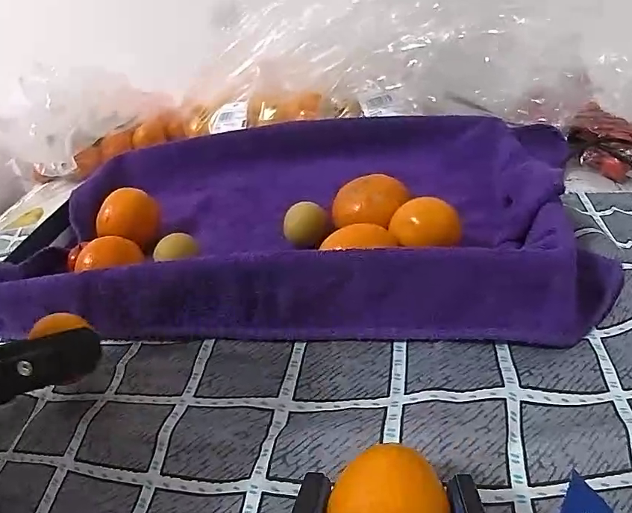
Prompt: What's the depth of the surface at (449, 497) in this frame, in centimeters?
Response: About 9.5cm from the camera.

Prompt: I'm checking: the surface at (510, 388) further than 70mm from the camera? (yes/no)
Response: Yes

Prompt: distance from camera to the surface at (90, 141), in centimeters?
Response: I'd estimate 47.2cm.

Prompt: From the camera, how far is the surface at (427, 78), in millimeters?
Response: The depth is 366mm.

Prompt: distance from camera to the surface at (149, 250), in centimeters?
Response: That's 28.3cm.

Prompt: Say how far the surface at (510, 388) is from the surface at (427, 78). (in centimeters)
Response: It comes to 29.6cm.

